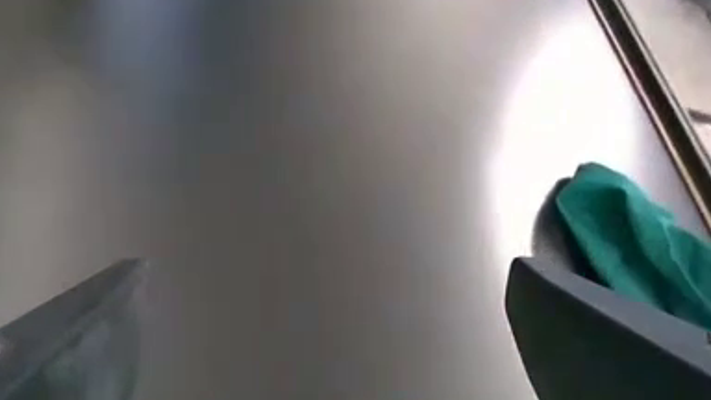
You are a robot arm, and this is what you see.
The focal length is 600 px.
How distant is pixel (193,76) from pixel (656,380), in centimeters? 37.3 cm
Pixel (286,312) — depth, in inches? 13.7 in
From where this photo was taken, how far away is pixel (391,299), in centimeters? 38.7 cm
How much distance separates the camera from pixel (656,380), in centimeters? 7.6 cm
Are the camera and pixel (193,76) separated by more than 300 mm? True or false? True
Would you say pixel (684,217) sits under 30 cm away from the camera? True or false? False
